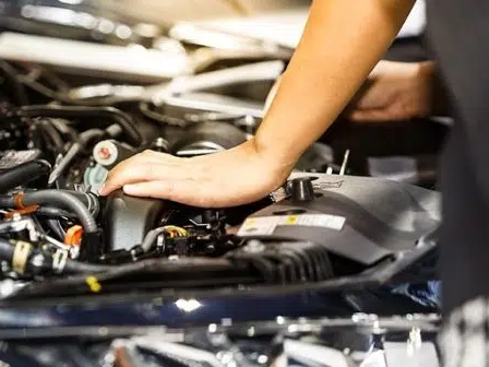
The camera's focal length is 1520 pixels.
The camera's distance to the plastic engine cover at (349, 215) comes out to 1.7 m.
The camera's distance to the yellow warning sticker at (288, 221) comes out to 1.7 m.
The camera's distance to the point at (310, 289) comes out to 1.5 m.
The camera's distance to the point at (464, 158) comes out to 1.4 m.
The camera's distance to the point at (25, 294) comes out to 1.6 m.
